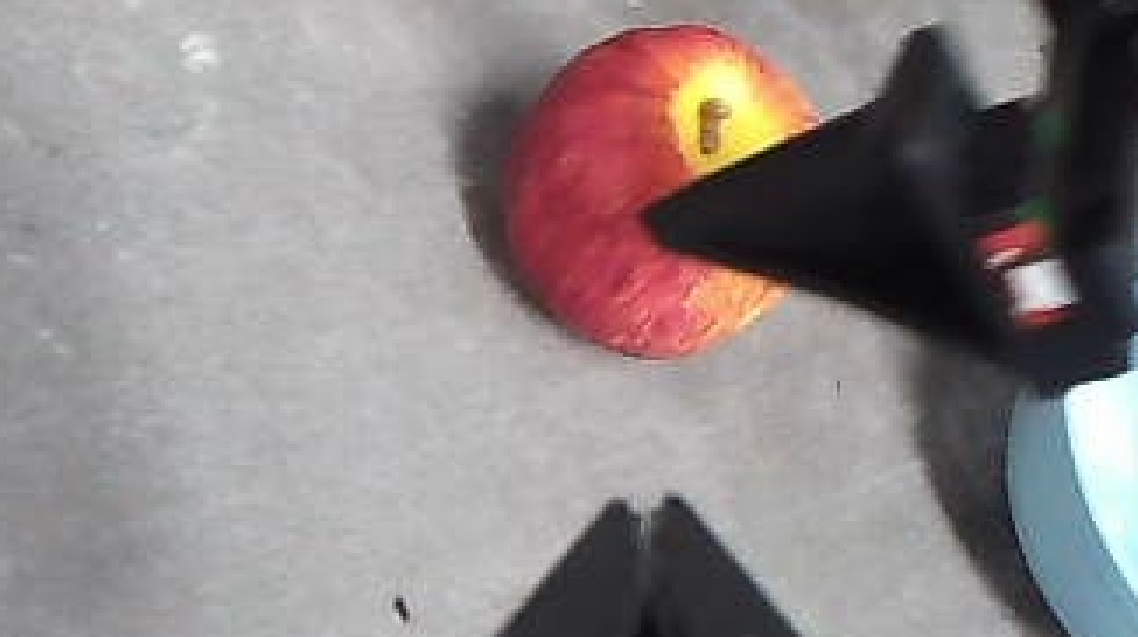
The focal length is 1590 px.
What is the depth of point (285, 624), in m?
0.318
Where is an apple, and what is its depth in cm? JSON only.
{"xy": [649, 106], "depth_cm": 34.8}
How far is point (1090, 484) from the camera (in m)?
0.350
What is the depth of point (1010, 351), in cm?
29.2
